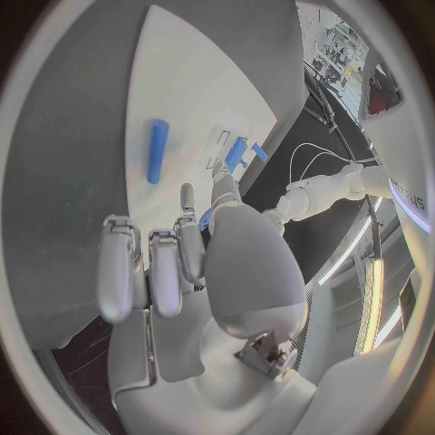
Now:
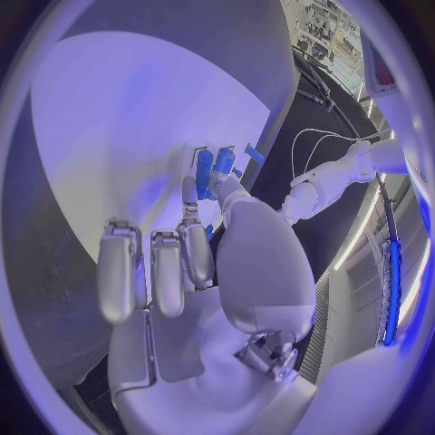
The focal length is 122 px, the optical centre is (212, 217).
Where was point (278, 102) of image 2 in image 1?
[285, 113]
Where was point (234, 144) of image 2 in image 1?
[247, 137]
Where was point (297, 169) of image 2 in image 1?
[294, 175]
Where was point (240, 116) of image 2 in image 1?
[254, 117]
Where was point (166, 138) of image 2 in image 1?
[208, 116]
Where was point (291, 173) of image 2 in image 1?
[288, 178]
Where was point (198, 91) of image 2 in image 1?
[234, 92]
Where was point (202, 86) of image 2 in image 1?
[237, 90]
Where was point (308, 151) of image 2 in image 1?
[306, 163]
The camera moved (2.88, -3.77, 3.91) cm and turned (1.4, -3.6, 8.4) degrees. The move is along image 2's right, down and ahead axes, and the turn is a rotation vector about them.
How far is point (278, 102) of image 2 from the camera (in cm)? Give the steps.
In image 1: (285, 113)
Lens distortion: too large to triangulate
Depth by eye ≈ 28.7 cm
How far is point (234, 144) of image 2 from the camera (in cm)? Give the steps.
In image 1: (247, 137)
Lens distortion: too large to triangulate
Depth by eye ≈ 20.1 cm
